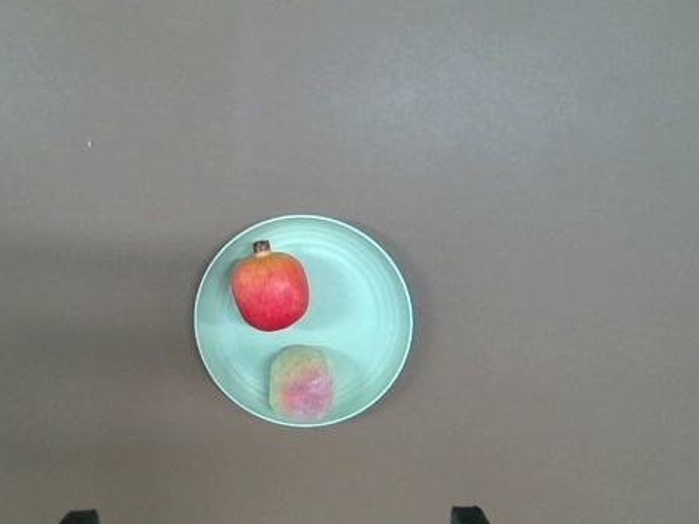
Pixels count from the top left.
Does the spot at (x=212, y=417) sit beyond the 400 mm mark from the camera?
Yes.
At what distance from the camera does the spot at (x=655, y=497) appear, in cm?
66.6
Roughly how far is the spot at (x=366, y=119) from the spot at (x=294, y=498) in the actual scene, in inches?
16.8
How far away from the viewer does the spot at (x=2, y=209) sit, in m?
0.614
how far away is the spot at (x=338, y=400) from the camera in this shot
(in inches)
24.9
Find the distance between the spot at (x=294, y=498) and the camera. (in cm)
66.7
